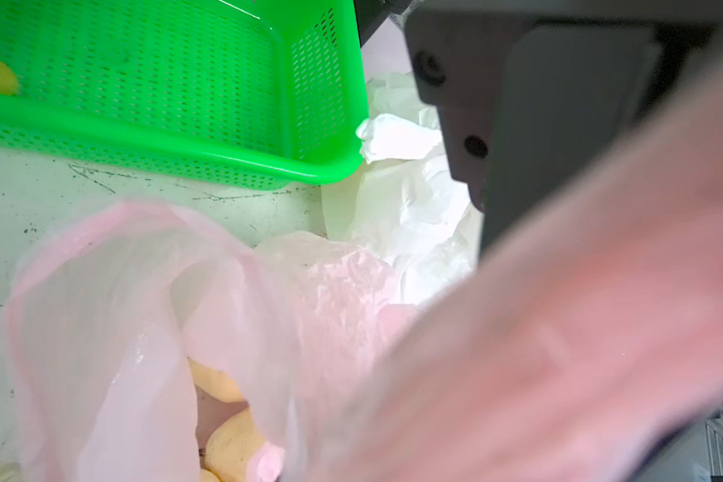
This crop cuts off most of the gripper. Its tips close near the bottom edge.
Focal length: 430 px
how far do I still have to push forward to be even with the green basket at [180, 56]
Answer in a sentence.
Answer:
To be level with the green basket at [180, 56], the gripper must still advance 36.5 cm.
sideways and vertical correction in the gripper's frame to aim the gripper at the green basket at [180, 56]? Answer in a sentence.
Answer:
To center the green basket at [180, 56] on the tool axis, the gripper moves 20.5 cm left and 5.1 cm up.
